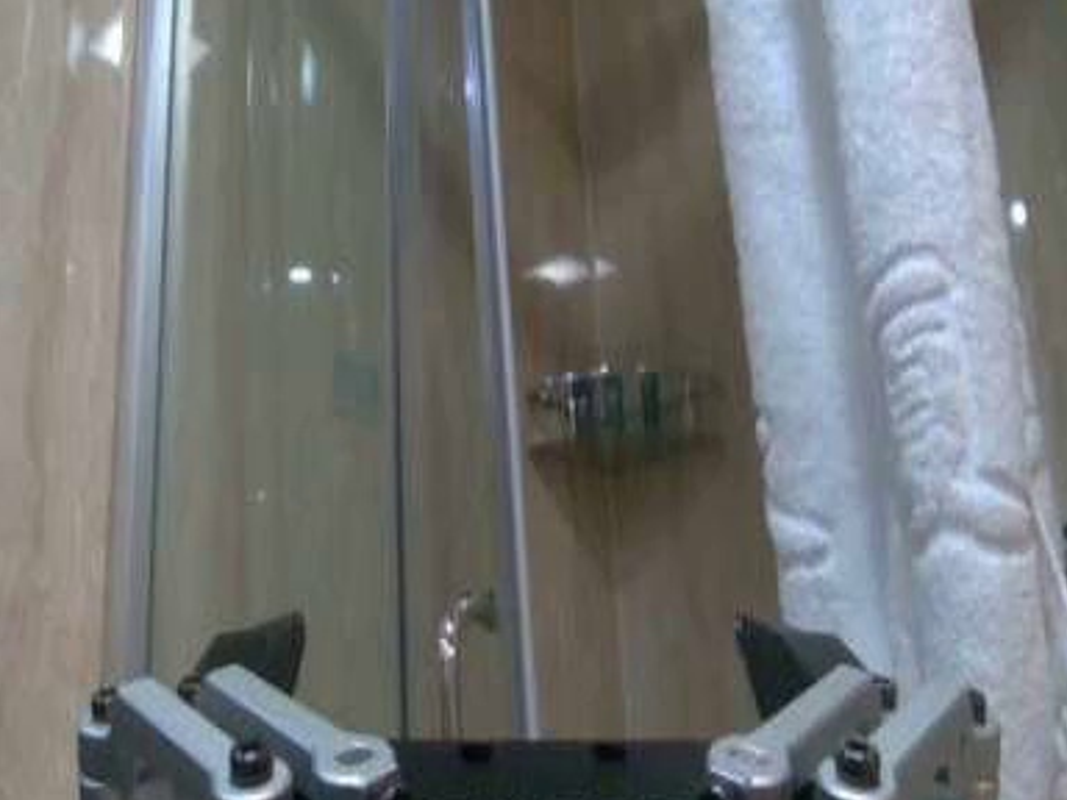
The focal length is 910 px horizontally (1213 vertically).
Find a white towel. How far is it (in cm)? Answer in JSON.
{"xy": [907, 495], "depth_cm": 40.4}
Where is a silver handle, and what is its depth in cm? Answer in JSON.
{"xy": [476, 606], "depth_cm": 58.9}
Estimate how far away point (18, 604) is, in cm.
78.5
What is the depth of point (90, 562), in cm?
83.9
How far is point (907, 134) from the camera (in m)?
0.431
